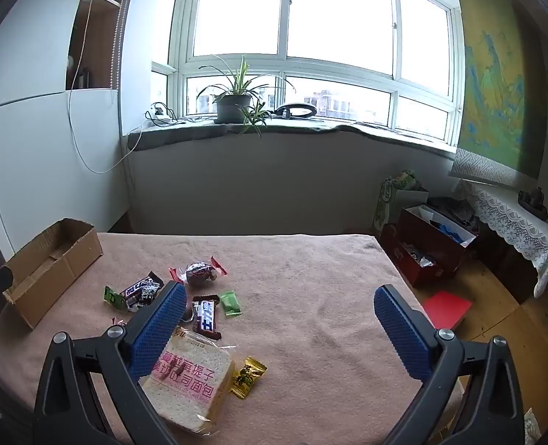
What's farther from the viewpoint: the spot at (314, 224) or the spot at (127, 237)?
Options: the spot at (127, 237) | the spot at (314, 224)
the spot at (314, 224)
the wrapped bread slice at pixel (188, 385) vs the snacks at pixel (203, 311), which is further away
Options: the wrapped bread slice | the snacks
the snacks
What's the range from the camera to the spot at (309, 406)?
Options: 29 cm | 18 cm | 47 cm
18 cm
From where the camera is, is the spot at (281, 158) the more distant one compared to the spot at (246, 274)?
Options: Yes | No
Yes
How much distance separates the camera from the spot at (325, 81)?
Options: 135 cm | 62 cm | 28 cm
135 cm
